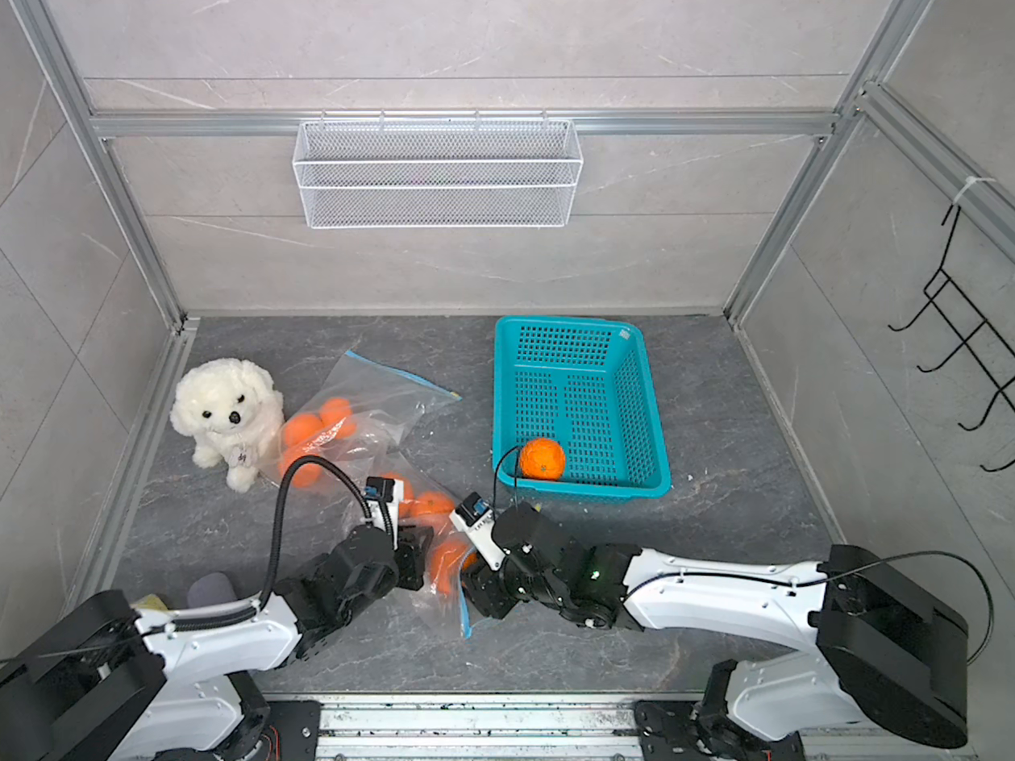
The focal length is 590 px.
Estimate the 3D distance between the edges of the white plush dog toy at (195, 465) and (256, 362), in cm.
23.3
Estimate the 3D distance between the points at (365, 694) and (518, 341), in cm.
63.4
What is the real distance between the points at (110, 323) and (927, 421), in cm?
127.8
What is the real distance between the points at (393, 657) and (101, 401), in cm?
65.3
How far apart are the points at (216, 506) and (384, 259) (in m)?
0.551
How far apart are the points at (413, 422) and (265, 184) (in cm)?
49.4
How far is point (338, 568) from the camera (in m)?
0.647
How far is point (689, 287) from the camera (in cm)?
122.3
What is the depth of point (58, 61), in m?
0.848
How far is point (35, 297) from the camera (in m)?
0.837
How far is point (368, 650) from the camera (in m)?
0.821
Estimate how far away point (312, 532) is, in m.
0.931
